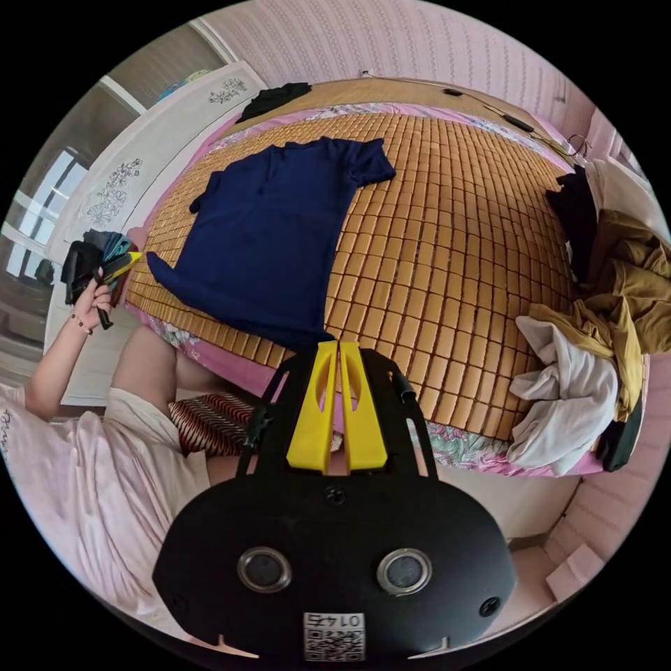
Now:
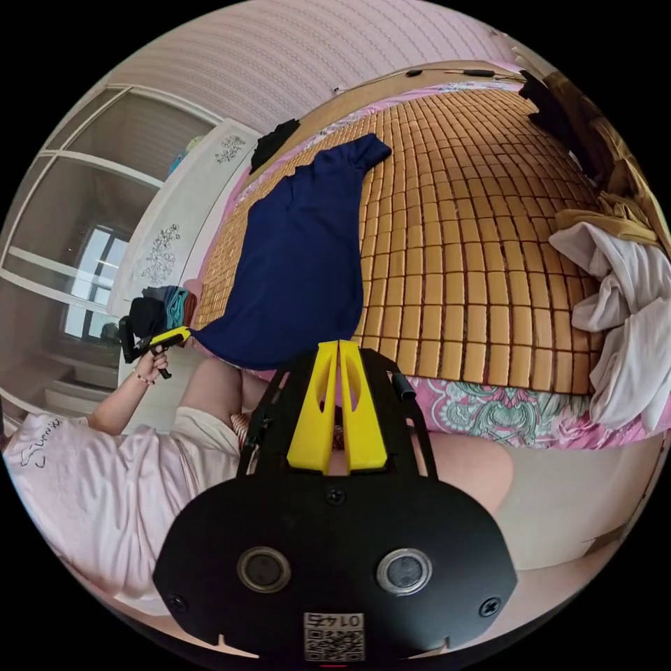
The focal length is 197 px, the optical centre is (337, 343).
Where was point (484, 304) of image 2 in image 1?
[447, 358]
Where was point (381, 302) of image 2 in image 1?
[358, 329]
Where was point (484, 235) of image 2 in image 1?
[465, 295]
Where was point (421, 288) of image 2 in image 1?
[398, 327]
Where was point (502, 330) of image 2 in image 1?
[455, 382]
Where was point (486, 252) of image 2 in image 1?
[461, 312]
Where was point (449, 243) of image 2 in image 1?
[433, 292]
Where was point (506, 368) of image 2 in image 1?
[451, 411]
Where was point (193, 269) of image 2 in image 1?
[140, 215]
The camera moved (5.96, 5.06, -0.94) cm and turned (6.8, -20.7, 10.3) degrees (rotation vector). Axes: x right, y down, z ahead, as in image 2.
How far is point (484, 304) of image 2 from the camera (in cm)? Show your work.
Match in image 1: (447, 358)
Lens distortion: too large to triangulate
Depth by eye ≈ 17.2 cm
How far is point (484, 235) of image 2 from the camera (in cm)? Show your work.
Match in image 1: (465, 295)
Lens distortion: too large to triangulate
Depth by eye ≈ 17.7 cm
